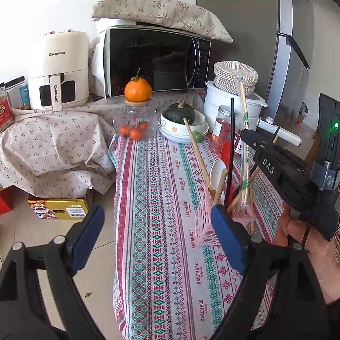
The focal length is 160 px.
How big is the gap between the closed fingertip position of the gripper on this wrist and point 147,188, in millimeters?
238

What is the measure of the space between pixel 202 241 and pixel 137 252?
0.114 m

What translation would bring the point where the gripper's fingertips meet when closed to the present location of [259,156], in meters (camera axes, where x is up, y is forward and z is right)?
(0.043, 0.020, 0.106)

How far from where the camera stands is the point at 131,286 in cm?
20.2

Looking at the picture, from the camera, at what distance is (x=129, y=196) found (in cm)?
34.3

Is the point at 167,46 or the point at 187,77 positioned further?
the point at 187,77

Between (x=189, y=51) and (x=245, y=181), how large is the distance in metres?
0.565

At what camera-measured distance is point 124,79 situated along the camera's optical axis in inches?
17.98

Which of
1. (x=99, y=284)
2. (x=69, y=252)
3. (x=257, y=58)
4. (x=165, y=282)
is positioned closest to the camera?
(x=69, y=252)

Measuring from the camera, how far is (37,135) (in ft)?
1.238

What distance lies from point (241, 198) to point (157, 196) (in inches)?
7.36

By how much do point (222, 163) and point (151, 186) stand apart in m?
0.185

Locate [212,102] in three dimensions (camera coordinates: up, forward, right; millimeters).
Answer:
(231, 514, 153)

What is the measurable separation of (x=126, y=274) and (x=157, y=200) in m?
0.174

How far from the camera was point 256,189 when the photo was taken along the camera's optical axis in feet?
1.323

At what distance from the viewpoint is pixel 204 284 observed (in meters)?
0.217

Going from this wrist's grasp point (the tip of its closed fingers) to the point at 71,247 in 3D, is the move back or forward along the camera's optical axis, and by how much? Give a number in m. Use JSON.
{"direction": "back", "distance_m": 0.070}

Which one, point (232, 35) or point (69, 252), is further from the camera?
point (232, 35)

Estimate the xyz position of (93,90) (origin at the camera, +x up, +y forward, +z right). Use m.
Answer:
(0.327, 0.549, -0.311)

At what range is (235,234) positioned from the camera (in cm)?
7.9

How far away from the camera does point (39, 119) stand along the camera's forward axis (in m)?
0.380

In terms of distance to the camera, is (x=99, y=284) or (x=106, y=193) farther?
(x=106, y=193)

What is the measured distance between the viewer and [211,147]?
508 mm

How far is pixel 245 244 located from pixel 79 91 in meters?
0.597

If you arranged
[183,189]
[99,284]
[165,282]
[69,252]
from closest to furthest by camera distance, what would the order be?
[69,252], [165,282], [183,189], [99,284]

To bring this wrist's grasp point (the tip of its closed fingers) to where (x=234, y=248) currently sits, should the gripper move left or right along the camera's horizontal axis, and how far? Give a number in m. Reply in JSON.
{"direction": "right", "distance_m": 0.046}

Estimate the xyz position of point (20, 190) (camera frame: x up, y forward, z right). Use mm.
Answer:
(-126, 596, -817)
